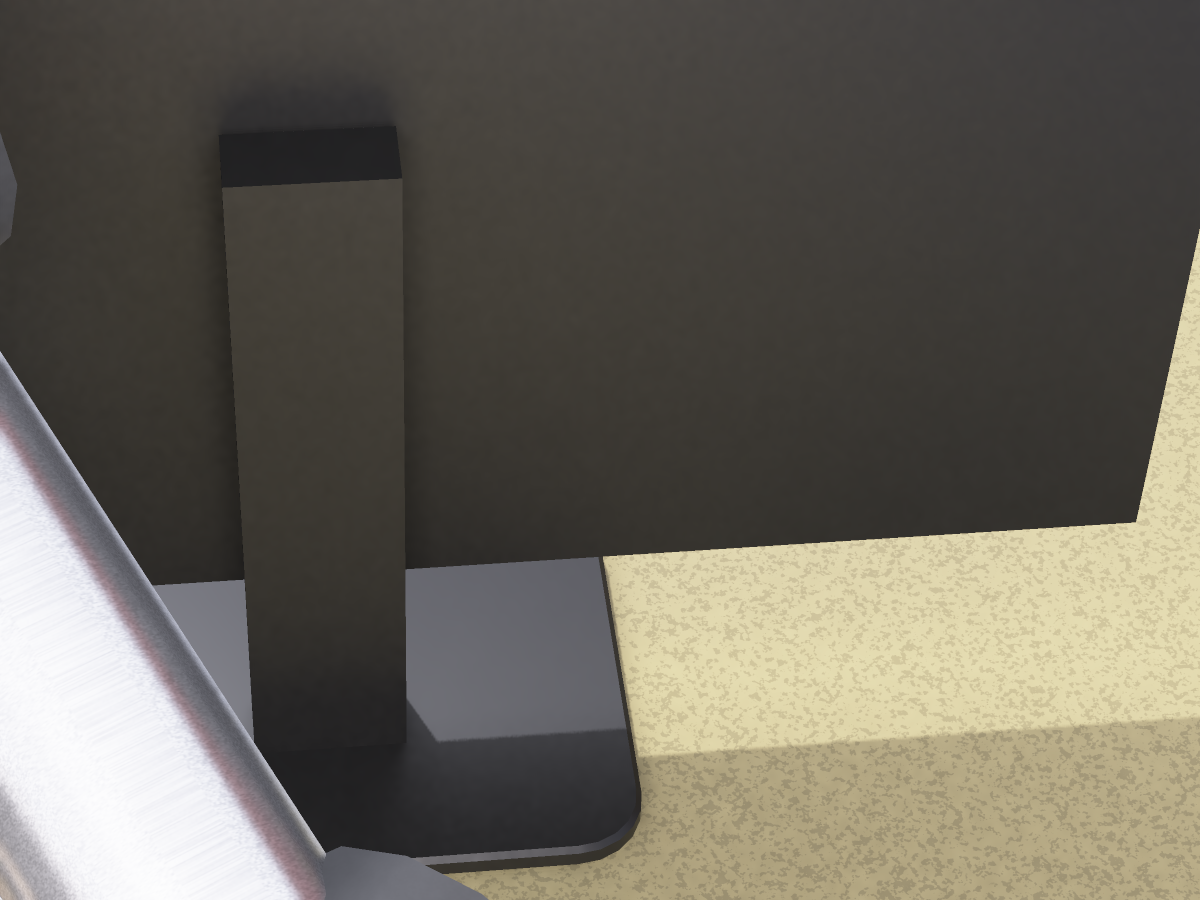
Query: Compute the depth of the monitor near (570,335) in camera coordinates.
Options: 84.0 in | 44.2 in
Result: 44.2 in
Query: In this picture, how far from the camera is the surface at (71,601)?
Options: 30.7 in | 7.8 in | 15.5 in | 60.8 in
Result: 30.7 in
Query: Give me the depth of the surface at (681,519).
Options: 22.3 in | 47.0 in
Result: 47.0 in
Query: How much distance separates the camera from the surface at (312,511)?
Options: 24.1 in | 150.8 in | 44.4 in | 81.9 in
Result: 44.4 in
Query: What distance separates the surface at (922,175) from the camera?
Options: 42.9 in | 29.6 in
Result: 42.9 in
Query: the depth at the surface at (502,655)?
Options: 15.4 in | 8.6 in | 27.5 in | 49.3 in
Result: 49.3 in
